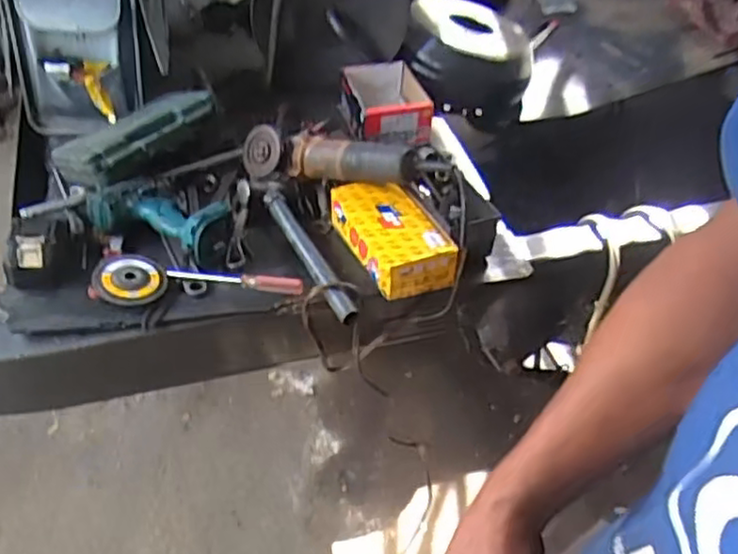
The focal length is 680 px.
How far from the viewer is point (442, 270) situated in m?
0.902

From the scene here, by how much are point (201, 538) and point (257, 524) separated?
11.3 cm

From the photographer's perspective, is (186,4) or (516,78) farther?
(186,4)

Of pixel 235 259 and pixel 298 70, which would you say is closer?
pixel 235 259

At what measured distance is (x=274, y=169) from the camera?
1.032 m

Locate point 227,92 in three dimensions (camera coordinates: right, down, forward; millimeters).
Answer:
(-263, -339, 1234)

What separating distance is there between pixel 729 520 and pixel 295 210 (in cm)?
80.4

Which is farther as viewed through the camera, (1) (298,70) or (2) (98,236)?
(1) (298,70)

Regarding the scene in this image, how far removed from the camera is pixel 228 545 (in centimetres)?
134.4

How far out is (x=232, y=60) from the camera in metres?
1.399

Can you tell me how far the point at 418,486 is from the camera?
4.708 ft

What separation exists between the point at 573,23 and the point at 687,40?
25.4 cm

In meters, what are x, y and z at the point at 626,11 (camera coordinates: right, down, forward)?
(0.561, -0.584, 1.542)

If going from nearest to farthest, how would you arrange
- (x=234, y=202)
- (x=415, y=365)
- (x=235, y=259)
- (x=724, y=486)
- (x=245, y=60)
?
(x=724, y=486), (x=235, y=259), (x=234, y=202), (x=245, y=60), (x=415, y=365)

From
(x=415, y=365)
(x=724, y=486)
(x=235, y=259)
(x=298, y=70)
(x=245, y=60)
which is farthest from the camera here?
(x=415, y=365)

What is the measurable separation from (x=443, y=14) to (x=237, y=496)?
1045 millimetres

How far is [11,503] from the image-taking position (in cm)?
137.7

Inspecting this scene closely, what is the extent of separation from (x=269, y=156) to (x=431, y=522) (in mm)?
775

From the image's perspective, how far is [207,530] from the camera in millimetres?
1365

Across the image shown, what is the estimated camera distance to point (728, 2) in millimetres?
1495

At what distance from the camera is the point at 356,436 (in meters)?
1.510

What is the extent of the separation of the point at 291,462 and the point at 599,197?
89.8cm

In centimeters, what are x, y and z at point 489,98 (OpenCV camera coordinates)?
(22.4, -33.8, 130.5)
